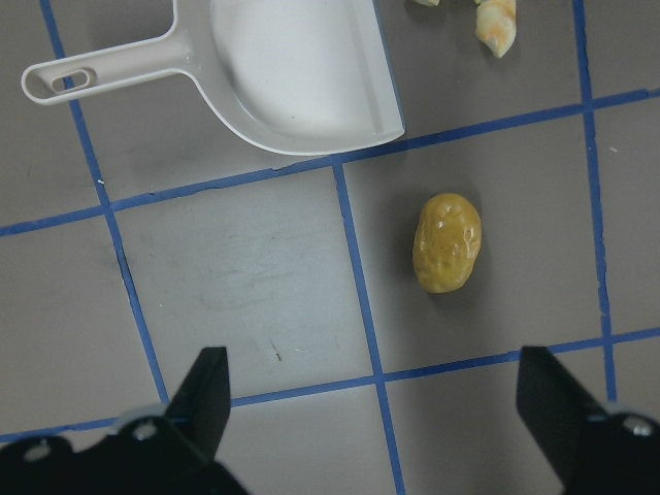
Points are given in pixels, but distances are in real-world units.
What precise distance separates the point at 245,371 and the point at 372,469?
0.17m

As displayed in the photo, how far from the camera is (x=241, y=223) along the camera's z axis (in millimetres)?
487

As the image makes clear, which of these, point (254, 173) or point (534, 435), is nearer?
point (534, 435)

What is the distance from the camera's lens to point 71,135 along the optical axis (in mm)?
488

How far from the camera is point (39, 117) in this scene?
0.49 meters

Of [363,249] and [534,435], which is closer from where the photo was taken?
[534,435]

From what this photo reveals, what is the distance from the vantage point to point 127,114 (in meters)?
0.48

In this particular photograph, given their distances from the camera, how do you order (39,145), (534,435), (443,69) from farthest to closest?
(39,145)
(443,69)
(534,435)

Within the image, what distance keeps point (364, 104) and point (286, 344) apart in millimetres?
255

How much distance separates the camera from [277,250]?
0.49 meters

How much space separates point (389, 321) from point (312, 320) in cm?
7.9

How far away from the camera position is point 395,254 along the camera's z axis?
1.583 feet

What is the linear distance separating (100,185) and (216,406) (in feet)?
1.43

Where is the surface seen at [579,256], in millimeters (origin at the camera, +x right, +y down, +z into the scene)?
(241, 10, 471)

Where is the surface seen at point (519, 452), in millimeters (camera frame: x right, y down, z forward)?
(194, 216, 500)

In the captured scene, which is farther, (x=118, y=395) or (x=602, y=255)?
(x=118, y=395)

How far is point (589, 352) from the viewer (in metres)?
0.48

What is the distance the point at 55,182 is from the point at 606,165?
0.56 m

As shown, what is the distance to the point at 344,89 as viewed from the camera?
1.479 ft

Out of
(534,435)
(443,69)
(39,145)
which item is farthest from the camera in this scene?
(39,145)

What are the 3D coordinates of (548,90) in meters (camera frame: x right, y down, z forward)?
(0.203, -0.148, 0.453)

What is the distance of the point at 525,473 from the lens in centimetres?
50.3

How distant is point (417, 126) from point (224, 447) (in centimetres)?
39.5
